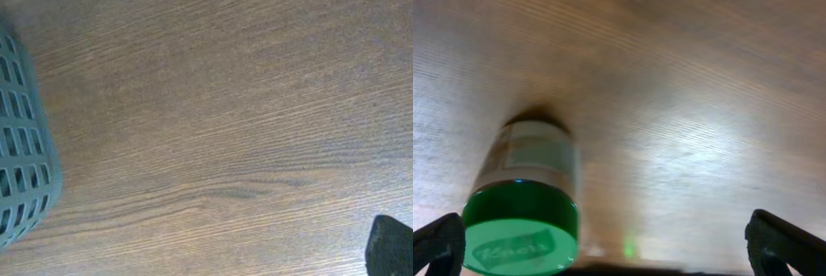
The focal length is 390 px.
How much do the fingers need to go left or right to get in line with the container seen at [13, 118]? Tell me briefly.

Just about 14.3 cm left.

What's the approach distance from the fingertips to the container seen at [13, 118]? Tell me briefly.

Still 24.5 cm.

